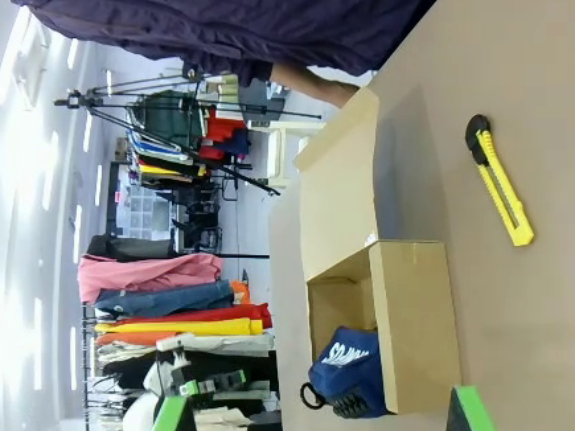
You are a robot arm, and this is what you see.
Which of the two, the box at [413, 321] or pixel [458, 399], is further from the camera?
The box at [413, 321], by depth.
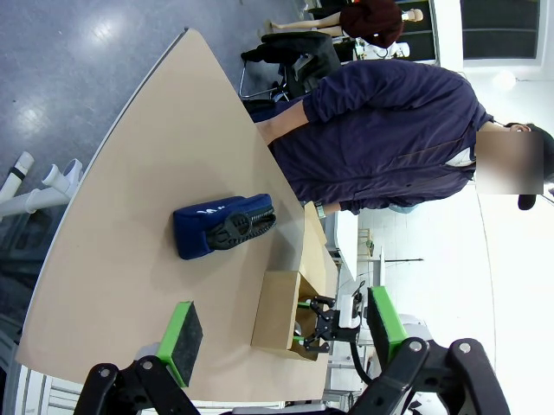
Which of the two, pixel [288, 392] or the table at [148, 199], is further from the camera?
Pixel [288, 392], by depth.
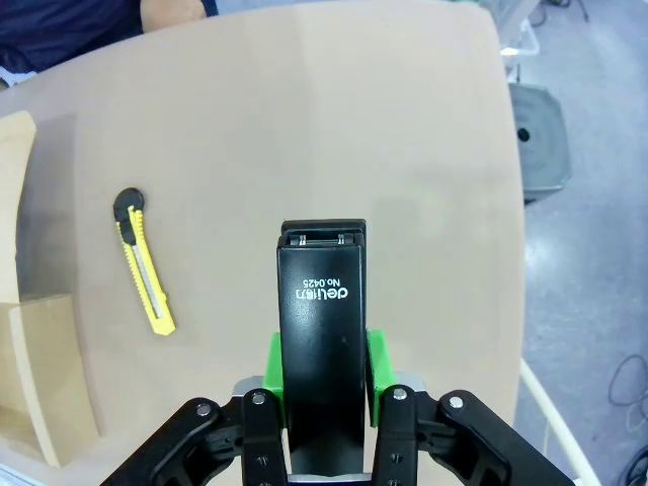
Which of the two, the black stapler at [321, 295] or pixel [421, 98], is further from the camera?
Pixel [421, 98], by depth.
